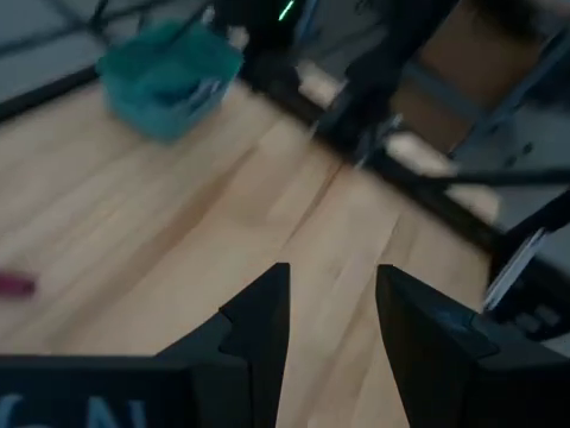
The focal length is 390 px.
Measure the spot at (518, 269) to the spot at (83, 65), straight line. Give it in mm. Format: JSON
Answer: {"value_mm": 783}
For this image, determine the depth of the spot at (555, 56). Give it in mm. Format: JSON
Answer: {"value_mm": 1885}
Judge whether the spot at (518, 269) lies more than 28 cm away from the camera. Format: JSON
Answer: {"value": true}
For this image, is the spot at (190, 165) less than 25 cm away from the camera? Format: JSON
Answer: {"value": false}
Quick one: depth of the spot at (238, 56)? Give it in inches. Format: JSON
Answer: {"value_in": 25.6}
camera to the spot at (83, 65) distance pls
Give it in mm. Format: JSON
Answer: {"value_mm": 600}
